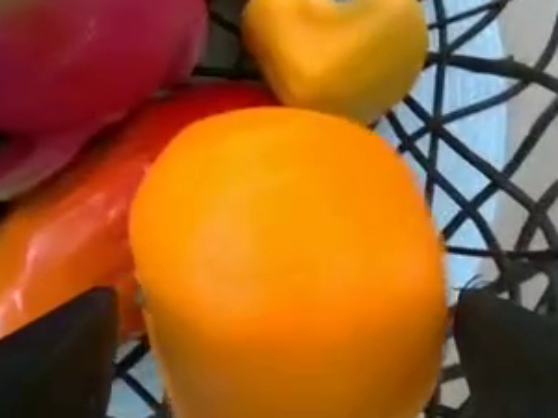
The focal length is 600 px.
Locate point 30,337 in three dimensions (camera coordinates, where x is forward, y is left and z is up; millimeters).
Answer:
(81, 34, -18)

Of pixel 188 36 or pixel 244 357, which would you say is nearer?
pixel 244 357

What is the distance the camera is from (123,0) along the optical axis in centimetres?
13.6

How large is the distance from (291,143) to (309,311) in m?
0.03

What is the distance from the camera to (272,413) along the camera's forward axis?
105 mm

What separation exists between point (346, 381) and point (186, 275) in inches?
1.30

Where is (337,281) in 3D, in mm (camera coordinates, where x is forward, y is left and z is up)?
(103, -10, -12)

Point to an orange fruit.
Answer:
(285, 287)

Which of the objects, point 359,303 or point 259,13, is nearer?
point 359,303

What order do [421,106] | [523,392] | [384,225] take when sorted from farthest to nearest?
[421,106] > [384,225] > [523,392]

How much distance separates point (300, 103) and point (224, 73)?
0.04 meters

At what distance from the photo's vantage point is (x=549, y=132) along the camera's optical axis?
0.921 feet

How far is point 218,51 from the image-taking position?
0.20 m

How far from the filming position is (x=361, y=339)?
0.340 feet

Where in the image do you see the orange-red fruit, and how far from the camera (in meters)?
(38, 287), 0.153 meters

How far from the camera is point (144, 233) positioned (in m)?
0.11

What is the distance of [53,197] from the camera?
0.16 meters

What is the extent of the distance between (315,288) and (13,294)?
0.299ft

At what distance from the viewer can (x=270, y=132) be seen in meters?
0.11
